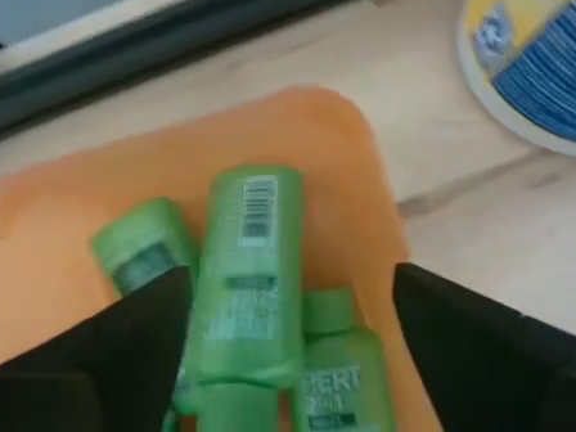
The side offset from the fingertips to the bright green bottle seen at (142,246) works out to 5.4 centimeters to the left.
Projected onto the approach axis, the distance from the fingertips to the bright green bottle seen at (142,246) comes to 4.3 centimeters.
